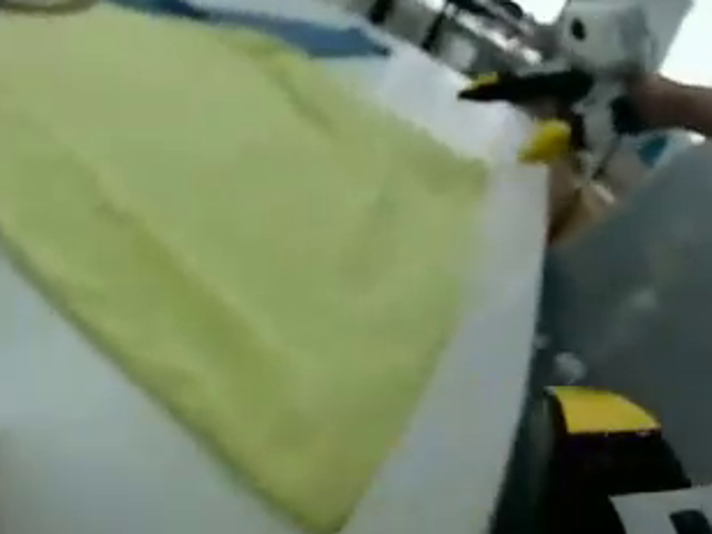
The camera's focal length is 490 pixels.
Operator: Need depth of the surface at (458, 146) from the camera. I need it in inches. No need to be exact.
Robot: 19 in, roughly.
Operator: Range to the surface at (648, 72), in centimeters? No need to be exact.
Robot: It's roughly 38 cm from the lens.
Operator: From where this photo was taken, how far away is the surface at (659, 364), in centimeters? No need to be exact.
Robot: 24 cm.
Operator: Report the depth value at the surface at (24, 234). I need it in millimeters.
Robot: 161 mm, roughly.
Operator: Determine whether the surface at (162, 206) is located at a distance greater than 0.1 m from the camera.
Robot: yes
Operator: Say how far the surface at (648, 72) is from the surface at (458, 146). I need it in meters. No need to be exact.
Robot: It's about 0.21 m.
